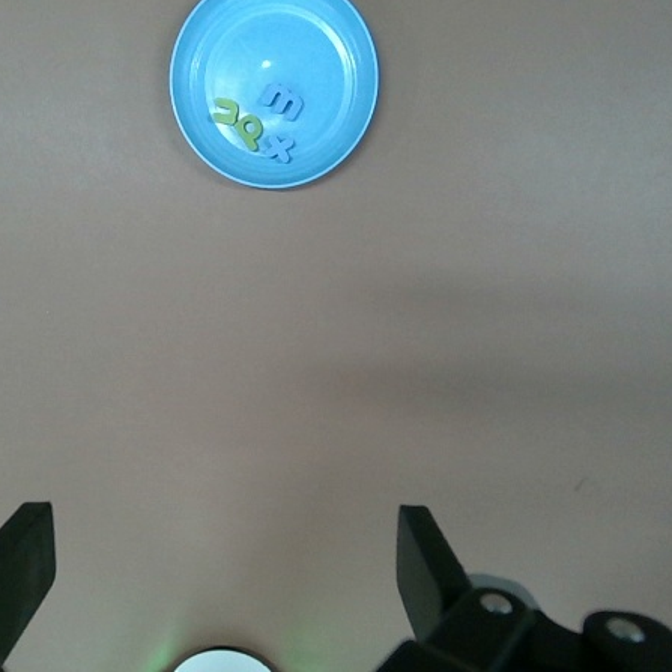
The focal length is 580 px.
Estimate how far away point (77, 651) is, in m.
0.704
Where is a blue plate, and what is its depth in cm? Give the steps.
Position in the image: (311, 33)
Endpoints: (169, 78), (379, 78)
Size in the image = 379 − 169 = 210 px
True size ≈ 20.1 cm
Depth = focal length × true size / size in the image = 580 × 20.1 / 210 = 55.5 cm
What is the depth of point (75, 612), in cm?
69.4
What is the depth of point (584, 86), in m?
0.569
